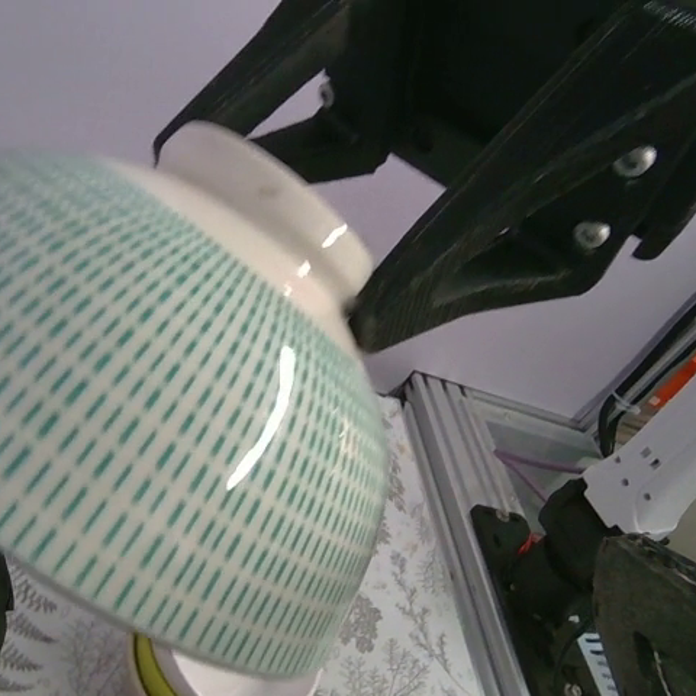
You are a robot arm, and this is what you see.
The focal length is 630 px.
> How far is the patterned bowl at (x=58, y=319) laterally from where the fingertips are? [inches]
1.1 in left
> Figure out if the end effector must move up or down in its own image frame to point at the patterned bowl at (x=58, y=319).
up
